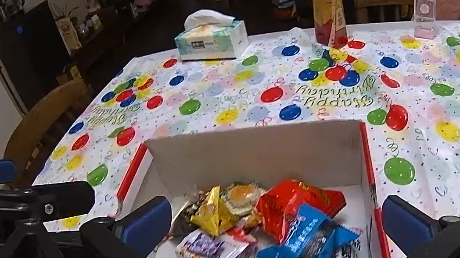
Depth relative to the camera, the tissue box seen at (206, 41) vs the blue wrapper: closer or farther? Answer in JSON.
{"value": "farther"}
Compared with the red bag seen at (279, 205), which side is the tissue box seen at (206, 41) on in the image, left or right? Answer in JSON.
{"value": "left"}
Is the red bag seen at (279, 205) positioned nearer to the camera than the tissue box seen at (206, 41), or farther away from it? Answer with closer or farther. Answer in JSON.
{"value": "closer"}
How far should the red bag seen at (279, 205) move left/right, up/down and forward/back, in the camera's frame, to reach where the yellow packet seen at (213, 217) is? Answer in centimetres. Positive means left and down and forward. Answer in JSON.
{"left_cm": 7.2, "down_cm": 1.8, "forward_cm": 1.1}
